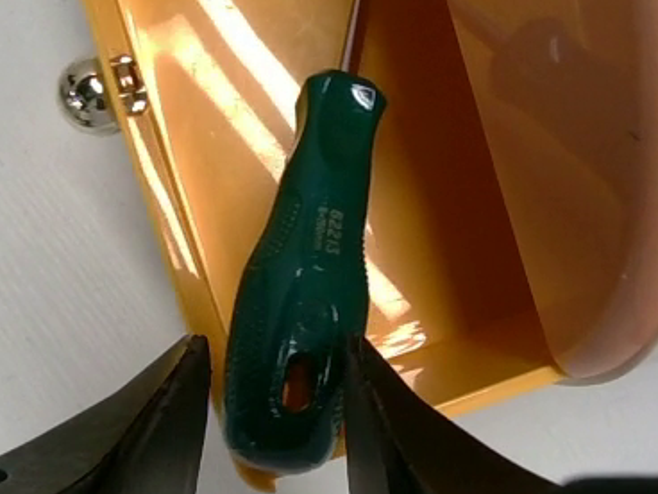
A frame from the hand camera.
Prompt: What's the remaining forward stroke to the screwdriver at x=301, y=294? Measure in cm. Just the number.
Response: 1

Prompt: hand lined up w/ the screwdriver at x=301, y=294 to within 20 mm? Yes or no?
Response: Yes.

